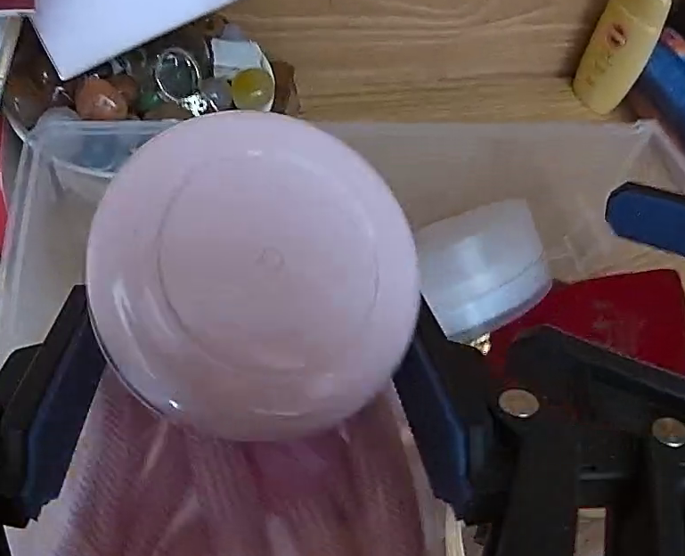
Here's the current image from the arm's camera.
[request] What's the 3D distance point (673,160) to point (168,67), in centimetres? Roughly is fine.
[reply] 22
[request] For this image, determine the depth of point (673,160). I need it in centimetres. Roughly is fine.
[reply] 21
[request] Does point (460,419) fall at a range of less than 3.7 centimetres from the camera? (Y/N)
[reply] N.
